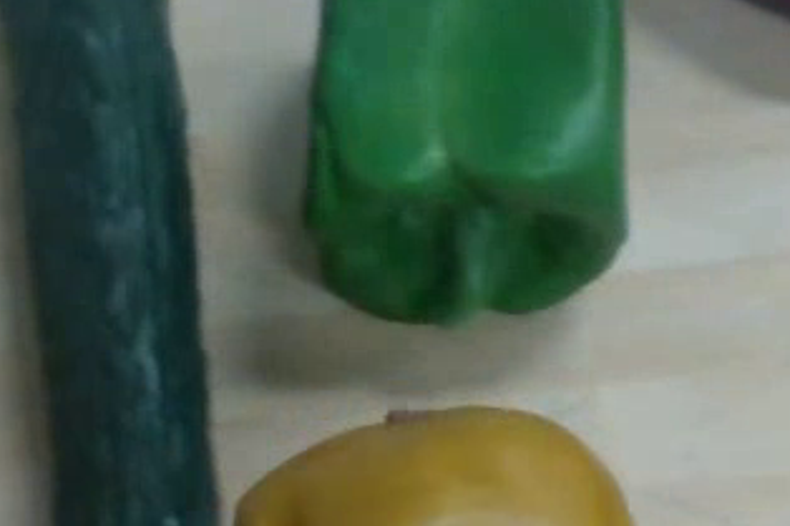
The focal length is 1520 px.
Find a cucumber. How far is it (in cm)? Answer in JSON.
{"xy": [81, 3], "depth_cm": 32.5}
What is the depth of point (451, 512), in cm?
15.2
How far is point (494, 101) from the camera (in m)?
0.28
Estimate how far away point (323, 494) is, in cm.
16.2
